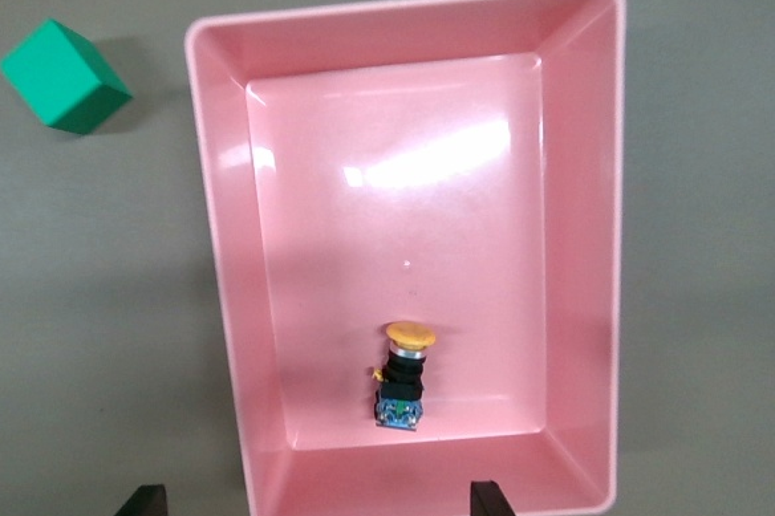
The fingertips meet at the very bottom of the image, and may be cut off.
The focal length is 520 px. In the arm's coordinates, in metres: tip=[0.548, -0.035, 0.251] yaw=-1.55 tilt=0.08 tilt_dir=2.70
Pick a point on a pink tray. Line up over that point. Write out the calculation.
Pink tray: at (410, 155)
Where the gripper would land: (348, 319)
Error right in the picture ≈ 0.050 m
Error up in the picture ≈ 0.127 m
Picture right, in the arm's axes = (cos(yaw), sin(yaw)) = (cos(-1.55), sin(-1.55)) = (0.021, -1.000)
Picture up, in the arm's axes = (-sin(yaw), cos(yaw)) = (1.000, 0.021)
Move = error right × picture right + error up × picture up = 0.050 × (0.021, -1.000) + 0.127 × (1.000, 0.021) = (0.128, -0.047) m
Goal = tip + move = (0.548, -0.035) + (0.128, -0.047) = (0.676, -0.082) m
Distance to move = √(0.128² + (-0.047)²) = 0.136 m
Already lined up (within 0.02 m)? 0.136 ≥ 0.02, so no
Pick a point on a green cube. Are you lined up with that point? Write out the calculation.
Green cube: at (56, 69)
Where the gripper would land: (348, 319)
Error right in the picture ≈ -0.187 m
Error up in the picture ≈ 0.182 m
Picture right, in the arm's axes = (cos(yaw), sin(yaw)) = (cos(-1.55), sin(-1.55)) = (0.021, -1.000)
Picture up, in the arm's axes = (-sin(yaw), cos(yaw)) = (1.000, 0.021)
Move = error right × picture right + error up × picture up = -0.187 × (0.021, -1.000) + 0.182 × (1.000, 0.021) = (0.178, 0.191) m
Goal = tip + move = (0.548, -0.035) + (0.178, 0.191) = (0.726, 0.156) m
Distance to move = √(0.178² + 0.191²) = 0.261 m
Lined up (within 0.02 m)? 0.261 ≥ 0.02, so no
